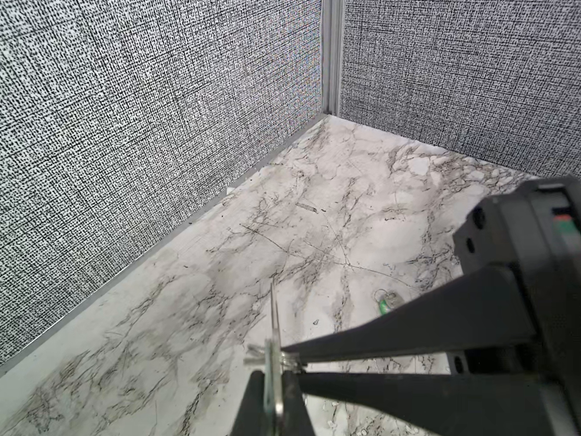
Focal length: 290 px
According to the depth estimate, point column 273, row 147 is 696 mm from the camera.
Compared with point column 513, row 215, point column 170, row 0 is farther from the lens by 306 mm.
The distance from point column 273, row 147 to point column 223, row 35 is 255 mm.
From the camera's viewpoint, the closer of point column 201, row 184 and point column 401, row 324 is point column 401, row 324.
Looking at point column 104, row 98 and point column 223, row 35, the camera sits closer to point column 104, row 98.
